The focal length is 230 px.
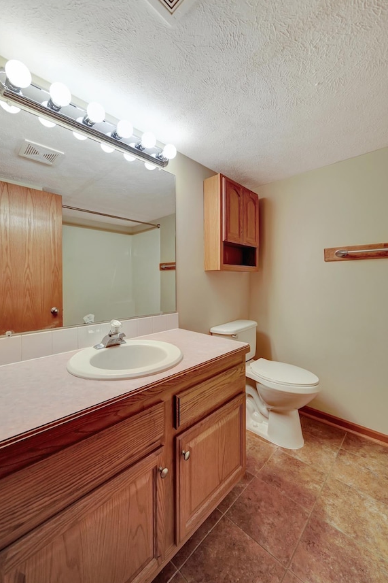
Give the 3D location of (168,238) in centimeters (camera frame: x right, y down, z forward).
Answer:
(-18, -37, 153)

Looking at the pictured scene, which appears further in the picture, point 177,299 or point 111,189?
point 177,299

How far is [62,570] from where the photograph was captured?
2.03 ft

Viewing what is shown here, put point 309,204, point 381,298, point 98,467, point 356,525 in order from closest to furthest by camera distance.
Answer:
1. point 98,467
2. point 356,525
3. point 381,298
4. point 309,204

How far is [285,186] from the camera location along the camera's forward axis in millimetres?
2038

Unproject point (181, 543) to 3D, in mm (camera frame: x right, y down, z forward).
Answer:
(-49, 985, 917)

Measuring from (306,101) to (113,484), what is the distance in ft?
5.97

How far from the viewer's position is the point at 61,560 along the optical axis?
61cm

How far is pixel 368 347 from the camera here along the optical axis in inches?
66.6

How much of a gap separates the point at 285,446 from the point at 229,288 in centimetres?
125

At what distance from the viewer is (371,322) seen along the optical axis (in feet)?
5.49

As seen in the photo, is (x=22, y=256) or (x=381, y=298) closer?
(x=22, y=256)

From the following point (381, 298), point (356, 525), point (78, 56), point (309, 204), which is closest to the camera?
point (78, 56)

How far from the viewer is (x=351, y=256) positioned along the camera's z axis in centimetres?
171

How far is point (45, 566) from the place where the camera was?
23.1 inches

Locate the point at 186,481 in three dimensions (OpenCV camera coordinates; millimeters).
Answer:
(-31, 758, 928)

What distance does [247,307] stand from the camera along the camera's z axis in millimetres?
2335

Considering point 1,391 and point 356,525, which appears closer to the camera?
point 1,391

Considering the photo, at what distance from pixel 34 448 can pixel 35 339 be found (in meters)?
0.59

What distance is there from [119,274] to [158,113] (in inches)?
36.4

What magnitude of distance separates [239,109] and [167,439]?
5.29 feet

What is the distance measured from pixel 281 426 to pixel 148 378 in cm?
136

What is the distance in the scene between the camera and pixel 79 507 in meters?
0.63
